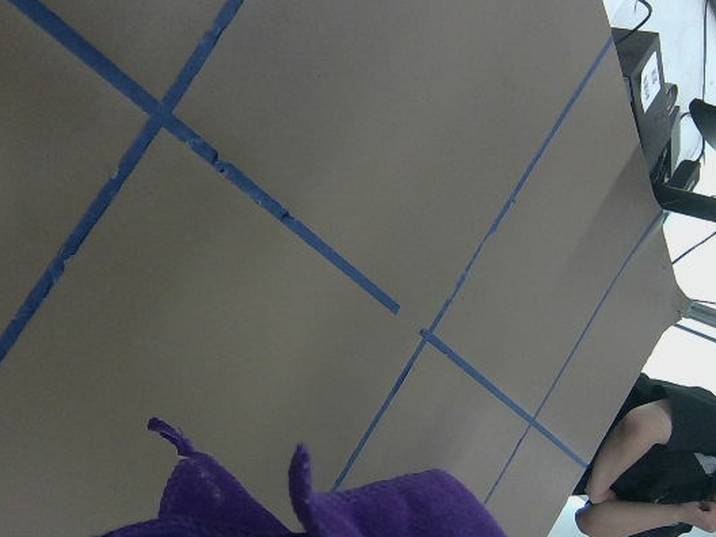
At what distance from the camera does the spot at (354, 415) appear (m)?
around 0.637 m
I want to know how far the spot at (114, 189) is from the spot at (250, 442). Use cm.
around 26.3 cm
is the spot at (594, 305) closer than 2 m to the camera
yes
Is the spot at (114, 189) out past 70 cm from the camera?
no
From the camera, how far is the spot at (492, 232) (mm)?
around 704 mm
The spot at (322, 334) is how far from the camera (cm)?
around 55.4 cm
